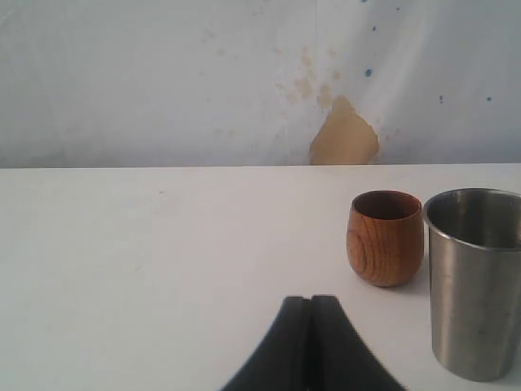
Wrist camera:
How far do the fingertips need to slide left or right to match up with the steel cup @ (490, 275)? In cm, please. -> 11.6 centimetres to the right
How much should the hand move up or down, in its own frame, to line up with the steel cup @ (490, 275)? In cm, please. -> 7.7 centimetres down
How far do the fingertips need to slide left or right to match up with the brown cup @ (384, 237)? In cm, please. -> 7.0 centimetres to the right
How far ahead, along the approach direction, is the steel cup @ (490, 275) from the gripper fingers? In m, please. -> 0.157 metres
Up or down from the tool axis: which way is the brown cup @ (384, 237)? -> down
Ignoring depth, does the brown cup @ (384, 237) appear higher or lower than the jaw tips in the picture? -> higher
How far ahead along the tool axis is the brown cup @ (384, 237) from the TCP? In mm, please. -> 267 millimetres
